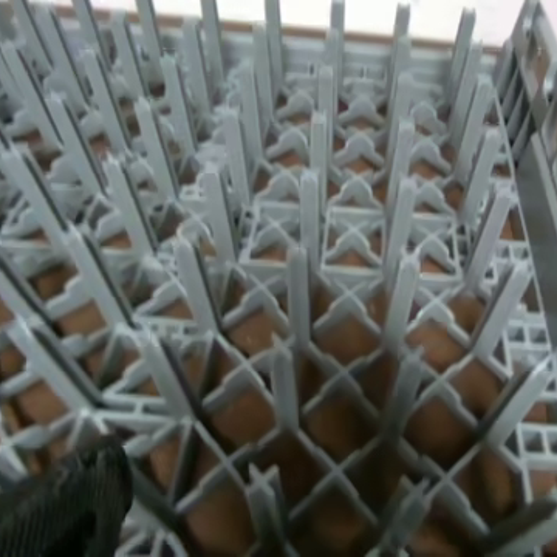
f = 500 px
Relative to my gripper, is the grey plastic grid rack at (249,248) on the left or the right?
left
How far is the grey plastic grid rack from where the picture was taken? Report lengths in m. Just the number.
0.339
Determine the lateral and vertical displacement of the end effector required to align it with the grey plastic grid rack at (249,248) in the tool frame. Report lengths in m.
left 0.068; down 0.058
